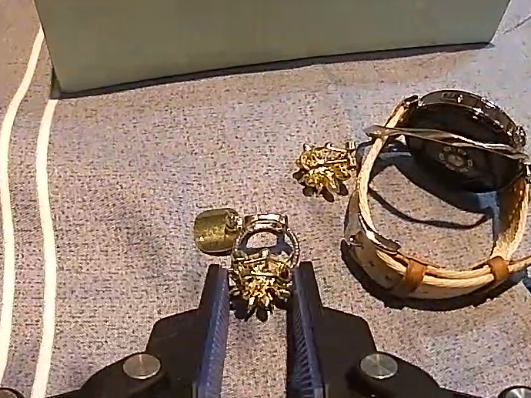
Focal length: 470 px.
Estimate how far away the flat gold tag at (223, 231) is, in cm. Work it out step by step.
True size ≈ 1.4 cm
Edges: (192, 231), (242, 231)
Size in pixels = 242 - 192 = 50 px
Depth = focal length * true size / size in pixels = 470 * 1.4 / 50 = 13.2 cm
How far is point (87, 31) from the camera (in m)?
0.15
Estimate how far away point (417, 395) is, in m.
0.07
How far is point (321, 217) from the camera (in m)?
0.14
